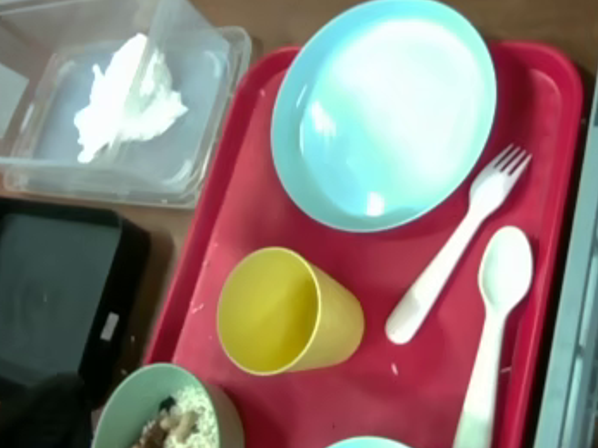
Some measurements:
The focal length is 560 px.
[request] Where does the spoon at pixel 507,257 sit, left or right, with respect to the gripper?
[reply] Right, judging by the image.
[request] Compute the distance from the fingertips to the light blue bowl at pixel 388,92. [cm]
[reply] The light blue bowl at pixel 388,92 is 37 centimetres away.
[request] Robot self-check: advance 15 centimetres in gripper direction; still short of the spoon at pixel 507,257? Answer yes or no.
[reply] Yes.
